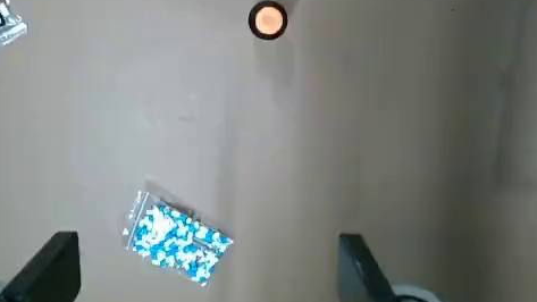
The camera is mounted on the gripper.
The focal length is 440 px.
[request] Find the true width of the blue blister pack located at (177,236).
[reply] 3.9 in
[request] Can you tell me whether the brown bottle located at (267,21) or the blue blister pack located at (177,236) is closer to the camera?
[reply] the brown bottle
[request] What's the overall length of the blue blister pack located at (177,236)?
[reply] 5.6 in
